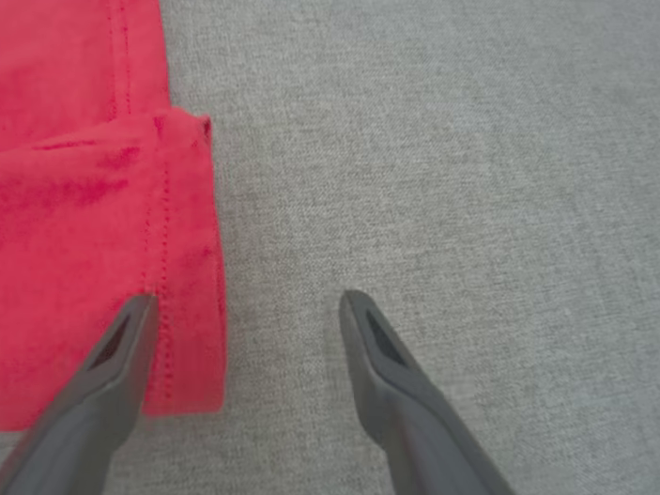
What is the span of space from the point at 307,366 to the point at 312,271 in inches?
1.06

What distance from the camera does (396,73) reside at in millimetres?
168

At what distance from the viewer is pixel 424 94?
166 millimetres

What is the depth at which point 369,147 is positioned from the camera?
0.152 meters

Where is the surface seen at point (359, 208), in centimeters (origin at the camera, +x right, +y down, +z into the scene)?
(0.8, -1.2, 14.2)

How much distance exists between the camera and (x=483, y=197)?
0.504ft

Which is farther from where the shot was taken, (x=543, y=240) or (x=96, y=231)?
(x=543, y=240)

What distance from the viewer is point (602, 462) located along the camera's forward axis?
0.129 metres

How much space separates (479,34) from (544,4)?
0.039m

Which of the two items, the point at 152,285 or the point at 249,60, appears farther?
the point at 249,60

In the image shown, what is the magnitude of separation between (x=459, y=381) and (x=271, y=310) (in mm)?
55

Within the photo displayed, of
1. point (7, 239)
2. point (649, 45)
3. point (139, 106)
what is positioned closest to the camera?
point (7, 239)

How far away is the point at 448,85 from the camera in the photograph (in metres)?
0.171

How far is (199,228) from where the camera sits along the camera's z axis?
12.5cm

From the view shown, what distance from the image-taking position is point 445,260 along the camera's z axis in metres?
0.141

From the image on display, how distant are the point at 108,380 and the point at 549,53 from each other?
19.1 cm

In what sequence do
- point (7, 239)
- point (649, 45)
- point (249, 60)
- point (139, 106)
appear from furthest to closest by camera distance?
point (649, 45) > point (249, 60) > point (139, 106) > point (7, 239)

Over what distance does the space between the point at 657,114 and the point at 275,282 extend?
160mm

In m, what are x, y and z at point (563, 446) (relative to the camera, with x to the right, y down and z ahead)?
(0.063, 0.054, 0.128)

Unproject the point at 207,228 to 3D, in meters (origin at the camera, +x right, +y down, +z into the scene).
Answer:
(-0.034, -0.006, 0.126)

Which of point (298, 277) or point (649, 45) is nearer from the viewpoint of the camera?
point (298, 277)

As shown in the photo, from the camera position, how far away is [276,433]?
4.43 inches

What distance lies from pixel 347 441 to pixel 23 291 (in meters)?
0.093
